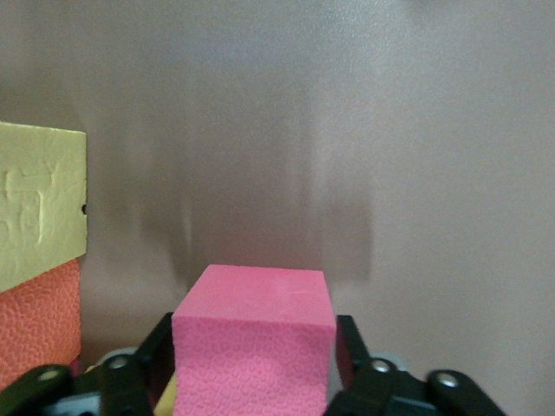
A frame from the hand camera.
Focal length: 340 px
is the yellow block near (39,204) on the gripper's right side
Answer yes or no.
no
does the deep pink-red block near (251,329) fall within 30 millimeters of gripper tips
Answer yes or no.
no
